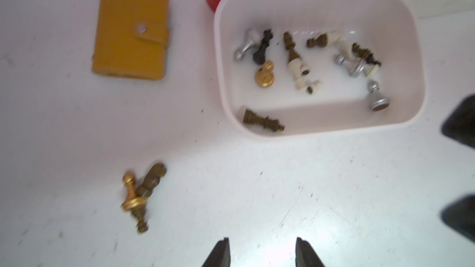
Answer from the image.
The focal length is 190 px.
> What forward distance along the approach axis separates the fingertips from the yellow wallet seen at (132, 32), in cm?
19.6 cm in the pointing direction.
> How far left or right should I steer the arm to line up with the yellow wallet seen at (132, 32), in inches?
It's 6.1 in to the left.
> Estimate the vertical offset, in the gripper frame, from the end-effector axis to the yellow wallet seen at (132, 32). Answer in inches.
Move 3.9 in up.
